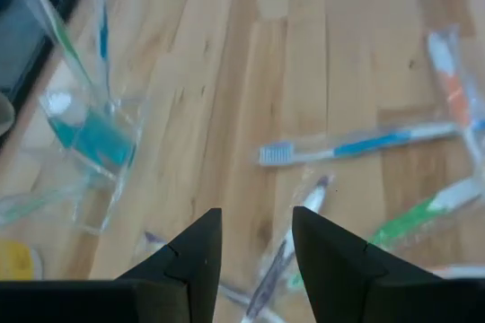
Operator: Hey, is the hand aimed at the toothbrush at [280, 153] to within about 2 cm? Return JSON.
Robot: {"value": false}
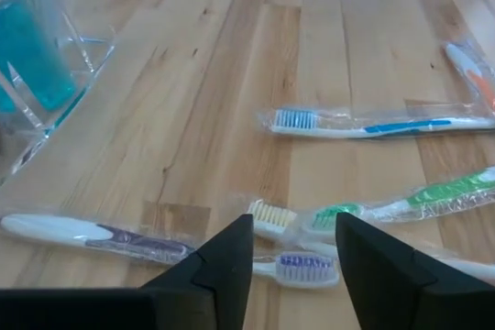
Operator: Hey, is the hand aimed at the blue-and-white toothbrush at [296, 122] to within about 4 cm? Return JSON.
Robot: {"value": true}
